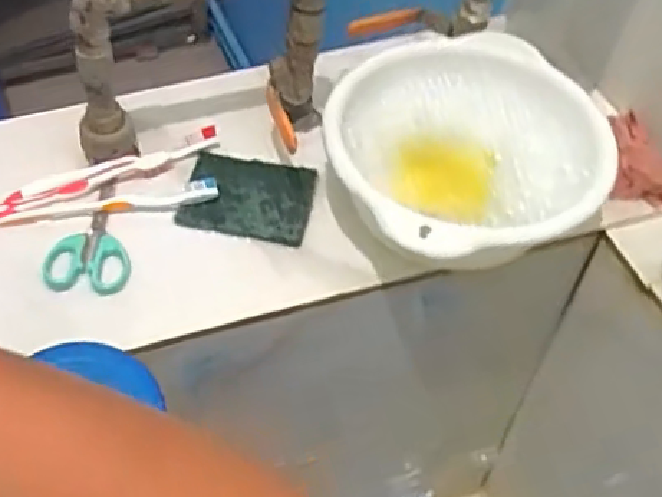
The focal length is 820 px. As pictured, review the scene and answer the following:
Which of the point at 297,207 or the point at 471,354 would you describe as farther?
the point at 471,354

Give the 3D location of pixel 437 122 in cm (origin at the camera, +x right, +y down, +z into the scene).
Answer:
(8.2, -10.0, 68.2)

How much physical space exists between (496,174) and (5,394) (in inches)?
18.46

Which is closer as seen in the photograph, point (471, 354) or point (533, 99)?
point (533, 99)

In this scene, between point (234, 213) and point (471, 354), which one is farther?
point (471, 354)

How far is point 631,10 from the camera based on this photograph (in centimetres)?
72.3

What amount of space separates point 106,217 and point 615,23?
45.5 cm

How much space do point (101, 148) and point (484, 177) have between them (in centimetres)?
30.1

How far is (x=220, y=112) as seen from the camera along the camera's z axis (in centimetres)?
73.9

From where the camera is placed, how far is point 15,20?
1884 mm

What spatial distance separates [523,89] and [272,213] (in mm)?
218

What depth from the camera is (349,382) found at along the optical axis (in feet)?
2.420

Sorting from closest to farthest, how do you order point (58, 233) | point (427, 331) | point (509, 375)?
point (58, 233)
point (427, 331)
point (509, 375)

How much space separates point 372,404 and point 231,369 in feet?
0.579

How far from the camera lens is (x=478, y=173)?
64.3cm

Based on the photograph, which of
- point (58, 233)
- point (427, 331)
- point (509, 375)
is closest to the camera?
point (58, 233)

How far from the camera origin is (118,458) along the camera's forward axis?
11.03 inches

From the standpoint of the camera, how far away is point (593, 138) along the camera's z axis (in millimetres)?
637

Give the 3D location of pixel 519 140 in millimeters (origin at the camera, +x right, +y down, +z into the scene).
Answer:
(141, -84, 670)

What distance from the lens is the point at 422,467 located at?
0.892m

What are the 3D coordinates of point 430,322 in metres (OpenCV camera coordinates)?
(0.077, 0.060, 0.687)

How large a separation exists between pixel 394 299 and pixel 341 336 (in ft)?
0.181

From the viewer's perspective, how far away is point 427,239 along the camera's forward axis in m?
0.559
